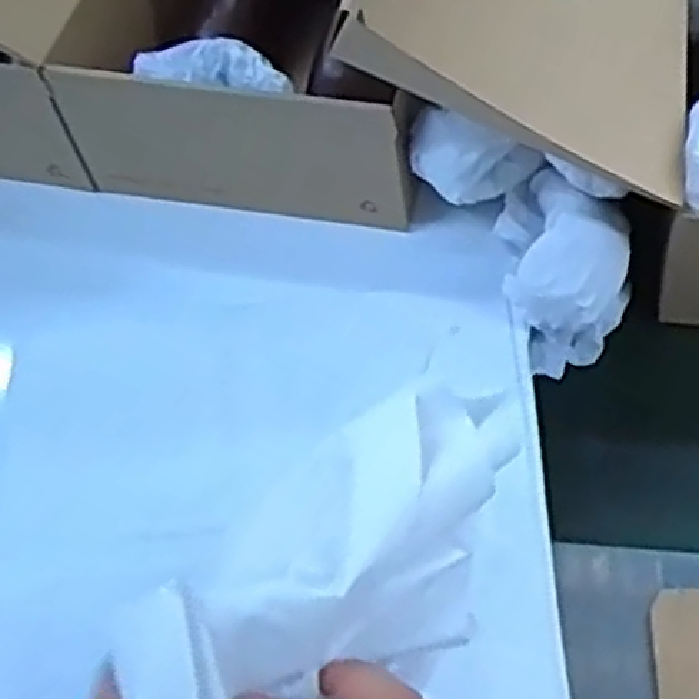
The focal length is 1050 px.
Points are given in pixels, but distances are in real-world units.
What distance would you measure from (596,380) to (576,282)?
0.306 ft

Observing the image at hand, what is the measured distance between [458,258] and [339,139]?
0.390ft

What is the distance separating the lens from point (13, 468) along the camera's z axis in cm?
72.1

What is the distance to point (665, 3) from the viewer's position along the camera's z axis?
0.746 m

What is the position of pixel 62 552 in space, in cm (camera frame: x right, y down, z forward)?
(-18.1, 12.8, 70.9)

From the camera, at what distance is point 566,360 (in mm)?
736

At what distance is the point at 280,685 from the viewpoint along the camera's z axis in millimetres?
452

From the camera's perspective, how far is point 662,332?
0.748 m

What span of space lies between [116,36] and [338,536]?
476 mm

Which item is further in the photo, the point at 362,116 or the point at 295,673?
the point at 362,116

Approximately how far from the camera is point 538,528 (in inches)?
25.20

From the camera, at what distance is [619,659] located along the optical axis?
607mm

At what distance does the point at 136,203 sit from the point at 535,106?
0.327m

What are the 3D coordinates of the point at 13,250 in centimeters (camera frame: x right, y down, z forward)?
(-24.7, -7.5, 81.3)

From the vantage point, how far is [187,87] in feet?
2.387

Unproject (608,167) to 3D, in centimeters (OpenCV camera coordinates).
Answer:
(16.9, -11.9, 66.2)

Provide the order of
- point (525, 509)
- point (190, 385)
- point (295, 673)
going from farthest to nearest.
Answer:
point (190, 385)
point (525, 509)
point (295, 673)

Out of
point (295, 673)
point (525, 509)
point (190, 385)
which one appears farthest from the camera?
point (190, 385)

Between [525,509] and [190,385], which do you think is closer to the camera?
[525,509]

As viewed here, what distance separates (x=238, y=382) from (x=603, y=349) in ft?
0.858

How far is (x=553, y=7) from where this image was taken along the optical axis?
70.9 centimetres

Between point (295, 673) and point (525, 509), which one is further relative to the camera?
point (525, 509)

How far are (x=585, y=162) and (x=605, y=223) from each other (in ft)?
0.151
